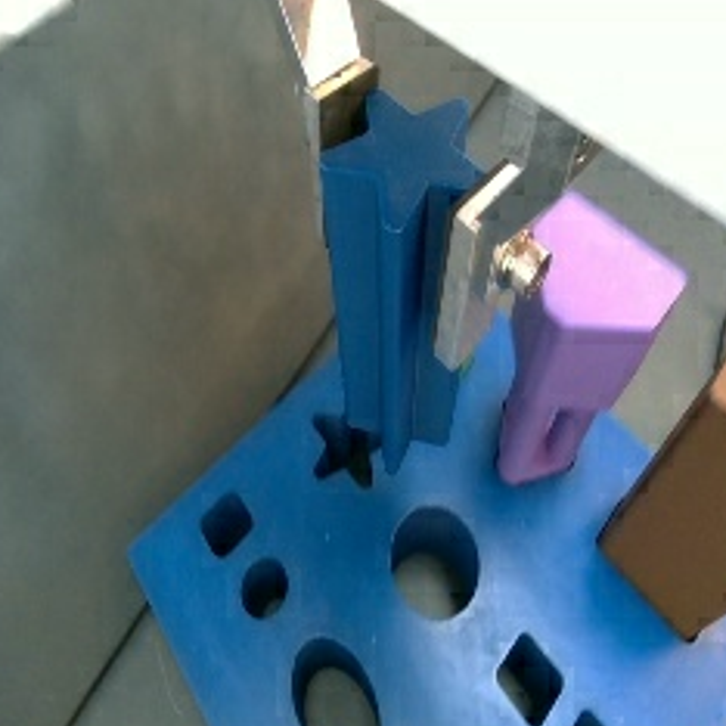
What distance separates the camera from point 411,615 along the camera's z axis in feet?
0.732

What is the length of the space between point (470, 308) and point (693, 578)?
6.23 inches

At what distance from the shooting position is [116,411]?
10.44 inches

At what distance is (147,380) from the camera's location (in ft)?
0.906

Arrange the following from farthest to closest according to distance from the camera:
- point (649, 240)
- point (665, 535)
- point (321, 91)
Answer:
point (649, 240)
point (665, 535)
point (321, 91)

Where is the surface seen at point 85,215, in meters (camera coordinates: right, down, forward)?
(-0.149, -0.059, 0.261)

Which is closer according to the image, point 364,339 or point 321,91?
point 321,91

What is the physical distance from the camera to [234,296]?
1.026 feet

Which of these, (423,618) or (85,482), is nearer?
(423,618)

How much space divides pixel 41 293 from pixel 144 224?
0.060 m

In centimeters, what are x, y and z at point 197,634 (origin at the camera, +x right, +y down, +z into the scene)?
(-7.6, 9.3, 22.0)

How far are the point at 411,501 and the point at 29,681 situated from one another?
19.8 cm

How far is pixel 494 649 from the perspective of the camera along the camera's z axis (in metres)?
0.216

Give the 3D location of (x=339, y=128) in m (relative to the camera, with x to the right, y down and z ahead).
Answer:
(-0.007, -0.050, 0.138)

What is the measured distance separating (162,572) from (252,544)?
0.044m

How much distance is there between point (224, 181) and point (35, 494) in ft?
0.565

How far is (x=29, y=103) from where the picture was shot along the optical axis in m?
0.248

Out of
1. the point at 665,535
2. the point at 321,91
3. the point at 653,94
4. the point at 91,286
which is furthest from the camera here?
the point at 91,286

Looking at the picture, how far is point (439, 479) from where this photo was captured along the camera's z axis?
25.5cm

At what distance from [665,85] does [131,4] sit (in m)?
0.307

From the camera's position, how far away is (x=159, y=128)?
28.9cm

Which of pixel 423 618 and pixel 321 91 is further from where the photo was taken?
pixel 423 618

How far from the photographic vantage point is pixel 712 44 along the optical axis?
0.062 meters
